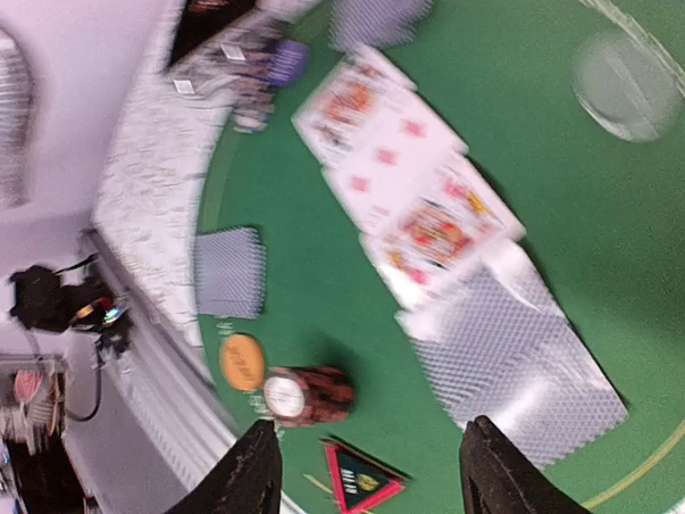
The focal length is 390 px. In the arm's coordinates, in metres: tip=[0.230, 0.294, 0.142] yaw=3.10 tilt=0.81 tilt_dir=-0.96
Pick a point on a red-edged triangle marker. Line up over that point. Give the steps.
Red-edged triangle marker: at (365, 485)
Going straight down, the gripper lands at: (494, 364)
Offset right in the picture ≈ -0.086 m
Offset up in the picture ≈ -0.090 m
Picture right, in the arm's axes = (cos(yaw), sin(yaw)) = (cos(3.10), sin(3.10)) = (-0.999, 0.042)
Picture up, in the arm's axes = (-sin(yaw), cos(yaw)) = (-0.042, -0.999)
Move = offset right * picture right + offset up * picture up = -0.086 * (-0.999, 0.042) + (-0.090) * (-0.042, -0.999) = (0.090, 0.086) m
Goal = tip + move = (0.230, 0.294) + (0.090, 0.086) = (0.320, 0.380) m
Distance to move = sqrt(0.090^2 + 0.086^2) = 0.124 m
Lined up already (within 0.02 m)? 0.124 >= 0.02, so no
